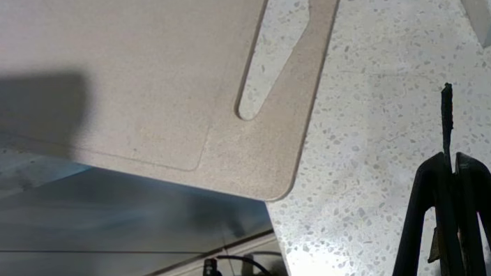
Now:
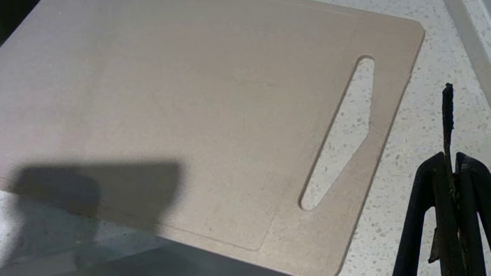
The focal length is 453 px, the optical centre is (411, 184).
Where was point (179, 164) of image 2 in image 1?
[82, 72]
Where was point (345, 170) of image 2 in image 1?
[286, 68]
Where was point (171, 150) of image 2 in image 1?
[68, 55]
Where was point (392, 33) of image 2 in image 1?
out of view
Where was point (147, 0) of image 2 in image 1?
out of view
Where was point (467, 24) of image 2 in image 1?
out of view
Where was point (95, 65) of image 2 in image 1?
out of view
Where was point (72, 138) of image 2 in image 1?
out of view
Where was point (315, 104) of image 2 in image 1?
out of view
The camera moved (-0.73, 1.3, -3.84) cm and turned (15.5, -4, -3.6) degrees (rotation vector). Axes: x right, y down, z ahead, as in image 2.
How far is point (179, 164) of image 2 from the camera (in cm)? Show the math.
Match in image 1: (82, 72)
Lens distortion: small
Without the rotation = (82, 72) rotated by (-15.5, 4, 3.6) degrees = (141, 181)
Disparity in x = 141 - 179 = -38 px
Pixels from centre = 141 - 411 = -270 px
Depth = (focal length * move right - pixels from centre * move ahead) / disparity = (453 * (-0.73) - (-270) * (-3.84)) / (-38) = (-330.69 - 1036.8) / (-38) = -1367.49 / (-38) = 36.0 cm
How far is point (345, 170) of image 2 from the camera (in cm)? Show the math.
Match in image 1: (286, 68)
Lens distortion: small
Without the rotation = (286, 68) rotated by (-15.5, 4, 3.6) degrees = (326, 188)
Disparity in x = 326 - 345 = -19 px
Pixels from centre = 326 - 411 = -85 px
Depth = (focal length * move right - pixels from centre * move ahead) / disparity = (453 * (-0.73) - (-85) * (-3.84)) / (-19) = (-330.69 - 326.4) / (-19) = -657.09 / (-19) = 34.6 cm
